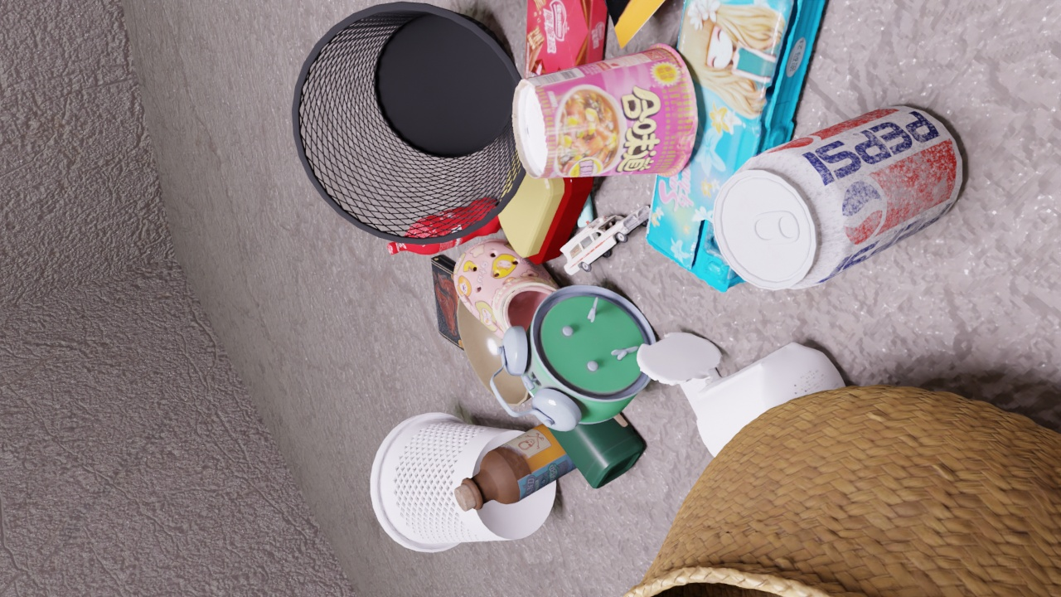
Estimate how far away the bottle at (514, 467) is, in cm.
89.8
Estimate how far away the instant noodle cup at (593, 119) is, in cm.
55.1
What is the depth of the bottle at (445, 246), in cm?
84.5
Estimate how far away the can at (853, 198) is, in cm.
43.3
